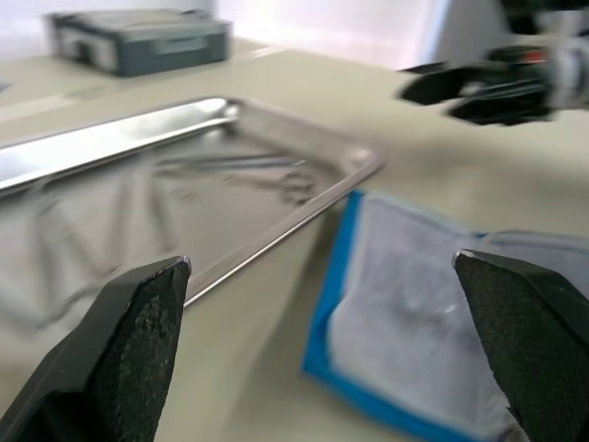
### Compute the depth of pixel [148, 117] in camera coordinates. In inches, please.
14.2 inches

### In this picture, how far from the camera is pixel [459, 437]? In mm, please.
148 millimetres

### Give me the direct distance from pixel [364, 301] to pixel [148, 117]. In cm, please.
27.2 centimetres

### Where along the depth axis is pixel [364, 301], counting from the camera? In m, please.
0.201 metres

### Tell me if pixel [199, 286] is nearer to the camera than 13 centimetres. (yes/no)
no

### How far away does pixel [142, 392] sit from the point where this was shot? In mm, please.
67 millimetres

